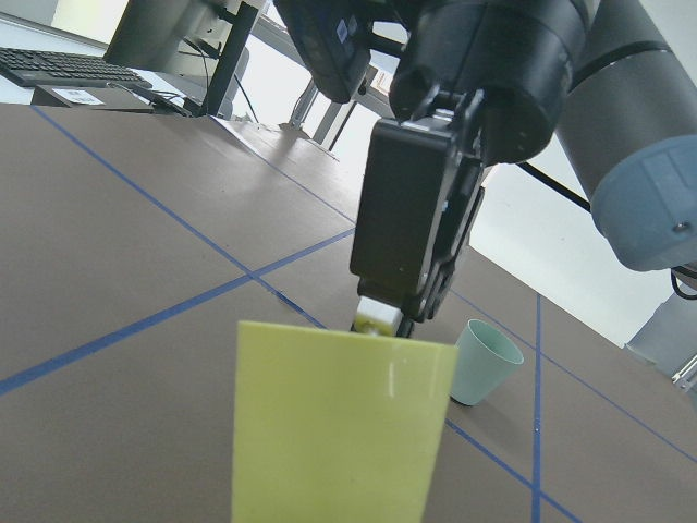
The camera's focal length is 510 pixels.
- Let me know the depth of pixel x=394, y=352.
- Maybe 149 mm.
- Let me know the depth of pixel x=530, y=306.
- Maybe 1122 mm.
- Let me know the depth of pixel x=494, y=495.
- Maybe 501 mm.
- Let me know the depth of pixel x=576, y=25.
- Maybe 240 mm.
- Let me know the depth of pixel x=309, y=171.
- Maybe 1104 mm.
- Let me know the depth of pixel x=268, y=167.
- Maybe 984 mm.
